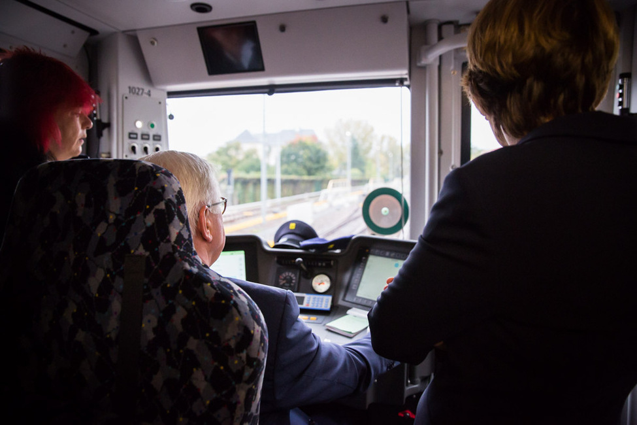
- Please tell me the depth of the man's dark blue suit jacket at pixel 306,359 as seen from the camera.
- 1.40 meters.
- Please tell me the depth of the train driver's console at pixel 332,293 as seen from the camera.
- 2.21 meters.
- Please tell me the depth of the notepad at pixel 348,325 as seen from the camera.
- 1.93 meters.
